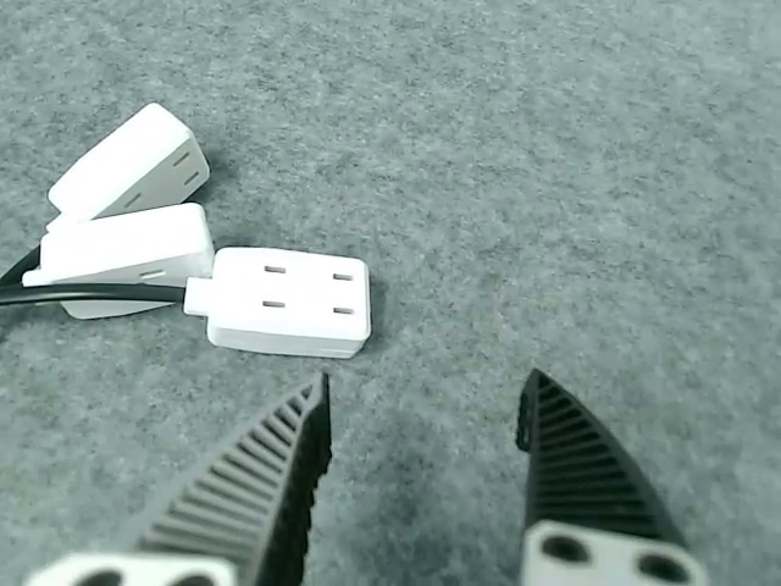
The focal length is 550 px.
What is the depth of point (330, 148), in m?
0.240
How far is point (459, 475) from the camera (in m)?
0.176
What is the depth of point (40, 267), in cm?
17.3
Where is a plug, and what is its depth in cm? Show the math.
Pixel: (270, 299)
Edges: (186, 295), (369, 307)
Size in pixels = √((369 − 186)² + (307 − 295)²) = 183 px
Real size ≈ 5.8 cm
Distance = focal length × real size ÷ size in pixels = 550 × 5.8 ÷ 183 = 17.4 cm
